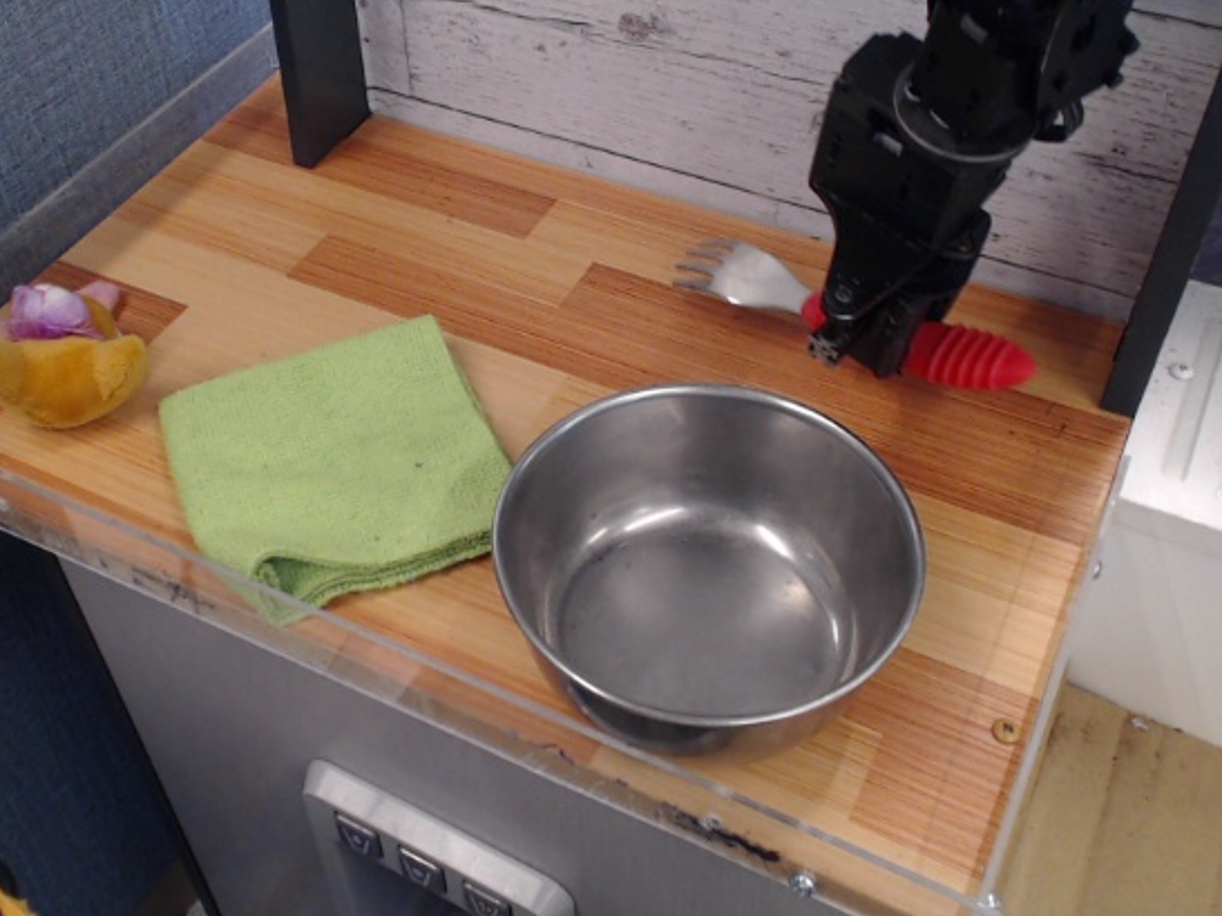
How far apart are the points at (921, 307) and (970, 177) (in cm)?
5.2
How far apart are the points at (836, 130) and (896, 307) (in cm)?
5.7
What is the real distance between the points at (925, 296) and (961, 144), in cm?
6.3
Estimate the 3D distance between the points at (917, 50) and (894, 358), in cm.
10.0
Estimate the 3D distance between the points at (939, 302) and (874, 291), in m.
0.073
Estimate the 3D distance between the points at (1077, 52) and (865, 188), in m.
0.079
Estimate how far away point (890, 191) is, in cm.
40.2
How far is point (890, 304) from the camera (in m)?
0.417
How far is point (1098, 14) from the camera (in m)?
0.333
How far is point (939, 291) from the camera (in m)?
0.458
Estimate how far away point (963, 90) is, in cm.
36.1
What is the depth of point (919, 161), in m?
0.386
